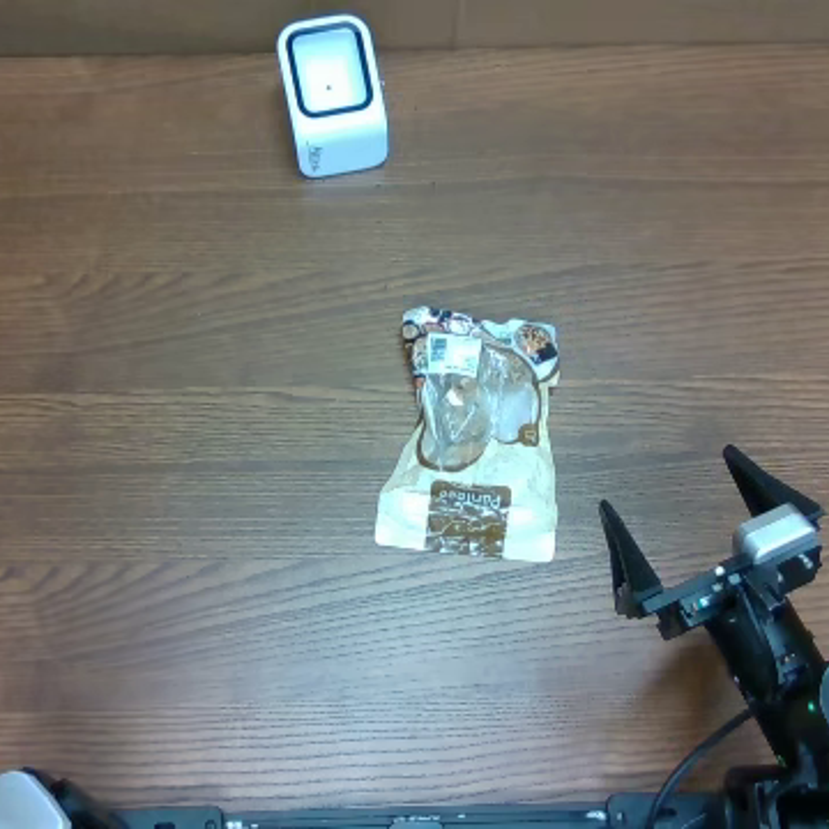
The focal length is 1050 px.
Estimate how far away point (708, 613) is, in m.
0.674
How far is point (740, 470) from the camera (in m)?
0.740
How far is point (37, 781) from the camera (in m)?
0.686
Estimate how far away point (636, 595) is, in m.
0.682
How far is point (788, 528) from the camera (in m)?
0.706
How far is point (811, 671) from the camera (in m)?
0.617
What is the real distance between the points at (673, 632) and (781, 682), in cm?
7.2
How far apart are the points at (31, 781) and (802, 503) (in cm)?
53.7
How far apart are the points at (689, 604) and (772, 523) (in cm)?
10.1
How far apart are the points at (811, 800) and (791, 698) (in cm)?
7.0
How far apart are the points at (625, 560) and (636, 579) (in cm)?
1.6
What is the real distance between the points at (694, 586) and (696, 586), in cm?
0.1
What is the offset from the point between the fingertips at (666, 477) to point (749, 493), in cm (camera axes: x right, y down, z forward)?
5.9, 1.1, 0.1
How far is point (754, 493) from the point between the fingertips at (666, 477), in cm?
6.3
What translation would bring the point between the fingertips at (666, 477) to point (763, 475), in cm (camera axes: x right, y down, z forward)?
5.9, -0.3, -2.5
